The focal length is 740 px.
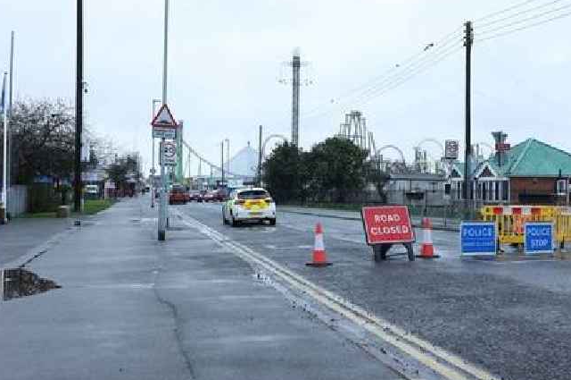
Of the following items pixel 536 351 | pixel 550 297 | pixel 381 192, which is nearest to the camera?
pixel 536 351

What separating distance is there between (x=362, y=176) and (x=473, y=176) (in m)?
10.4

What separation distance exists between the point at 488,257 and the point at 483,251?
0.33m

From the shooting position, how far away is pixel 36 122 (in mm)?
40641

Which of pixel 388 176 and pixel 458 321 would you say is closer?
pixel 458 321

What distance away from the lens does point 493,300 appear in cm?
1034

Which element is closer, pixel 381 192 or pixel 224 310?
pixel 224 310

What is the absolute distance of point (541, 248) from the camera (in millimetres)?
17367

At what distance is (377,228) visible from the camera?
1592 centimetres

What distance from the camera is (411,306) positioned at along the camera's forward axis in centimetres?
996

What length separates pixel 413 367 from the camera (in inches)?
263

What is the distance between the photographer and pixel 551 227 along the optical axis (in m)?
17.5

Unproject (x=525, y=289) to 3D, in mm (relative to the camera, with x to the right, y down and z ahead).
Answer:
(3714, 1530, 11455)

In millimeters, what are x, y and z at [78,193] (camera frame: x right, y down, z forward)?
(-11558, 199, 41546)

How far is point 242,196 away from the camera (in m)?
30.8

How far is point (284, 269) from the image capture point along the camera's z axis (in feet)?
47.2

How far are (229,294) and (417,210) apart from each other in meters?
36.4

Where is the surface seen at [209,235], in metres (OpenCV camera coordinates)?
(-2.53, 1.51, 24.67)

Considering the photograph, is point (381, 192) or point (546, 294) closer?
point (546, 294)

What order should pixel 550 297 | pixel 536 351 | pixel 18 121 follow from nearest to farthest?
1. pixel 536 351
2. pixel 550 297
3. pixel 18 121

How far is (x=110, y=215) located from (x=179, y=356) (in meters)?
34.3

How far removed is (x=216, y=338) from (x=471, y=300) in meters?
4.14

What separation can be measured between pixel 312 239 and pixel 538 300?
12.5 metres
